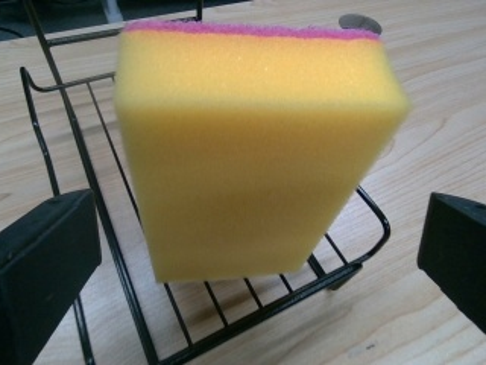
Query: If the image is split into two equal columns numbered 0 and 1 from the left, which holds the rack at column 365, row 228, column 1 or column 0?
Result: column 1
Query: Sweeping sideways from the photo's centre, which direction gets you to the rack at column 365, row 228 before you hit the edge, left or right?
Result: right
